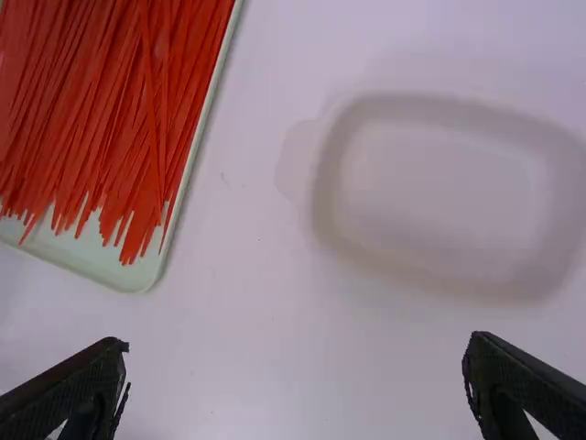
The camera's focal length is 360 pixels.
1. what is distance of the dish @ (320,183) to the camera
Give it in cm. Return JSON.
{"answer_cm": 29.9}
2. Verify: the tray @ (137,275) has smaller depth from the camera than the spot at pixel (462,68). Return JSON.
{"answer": false}
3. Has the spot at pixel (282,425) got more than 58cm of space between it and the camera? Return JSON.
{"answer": false}
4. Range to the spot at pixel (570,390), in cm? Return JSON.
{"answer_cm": 6.3}
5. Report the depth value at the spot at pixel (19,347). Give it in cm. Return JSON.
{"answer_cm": 36.6}
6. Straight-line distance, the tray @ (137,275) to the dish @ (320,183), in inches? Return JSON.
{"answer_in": 7.6}
